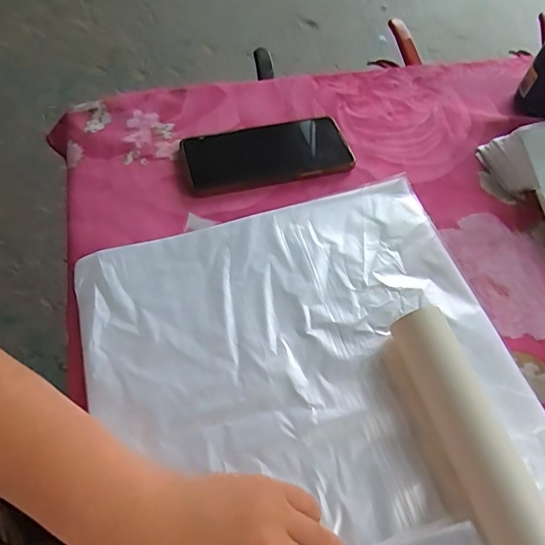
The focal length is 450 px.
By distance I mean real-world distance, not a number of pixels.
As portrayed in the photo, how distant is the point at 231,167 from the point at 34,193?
914mm

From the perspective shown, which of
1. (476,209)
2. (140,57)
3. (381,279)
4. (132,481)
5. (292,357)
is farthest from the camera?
(140,57)

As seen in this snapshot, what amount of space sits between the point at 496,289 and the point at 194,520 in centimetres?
29.7

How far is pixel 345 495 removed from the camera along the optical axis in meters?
0.289

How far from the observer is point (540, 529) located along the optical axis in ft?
0.925

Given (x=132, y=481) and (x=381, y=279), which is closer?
(x=132, y=481)

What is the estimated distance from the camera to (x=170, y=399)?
0.318 m

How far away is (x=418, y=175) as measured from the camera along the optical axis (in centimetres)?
44.7

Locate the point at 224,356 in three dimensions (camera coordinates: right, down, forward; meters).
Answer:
(-0.036, 0.062, 0.335)

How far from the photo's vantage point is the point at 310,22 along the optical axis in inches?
59.51

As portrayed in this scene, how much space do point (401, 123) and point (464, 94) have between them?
9.5cm

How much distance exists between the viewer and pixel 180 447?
0.302 metres

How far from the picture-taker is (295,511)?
24.2 cm

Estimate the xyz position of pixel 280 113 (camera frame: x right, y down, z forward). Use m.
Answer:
(0.008, -0.168, 0.479)

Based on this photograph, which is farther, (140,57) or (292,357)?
(140,57)

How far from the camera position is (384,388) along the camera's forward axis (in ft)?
1.063

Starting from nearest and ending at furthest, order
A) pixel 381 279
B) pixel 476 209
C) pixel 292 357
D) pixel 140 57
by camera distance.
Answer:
pixel 292 357 → pixel 381 279 → pixel 476 209 → pixel 140 57

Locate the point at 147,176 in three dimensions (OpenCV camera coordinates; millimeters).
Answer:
(-119, -92, 430)

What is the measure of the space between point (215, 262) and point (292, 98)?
233mm

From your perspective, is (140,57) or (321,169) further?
(140,57)

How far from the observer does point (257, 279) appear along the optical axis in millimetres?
369

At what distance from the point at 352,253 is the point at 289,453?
17.1cm

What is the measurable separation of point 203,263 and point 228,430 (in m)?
0.135
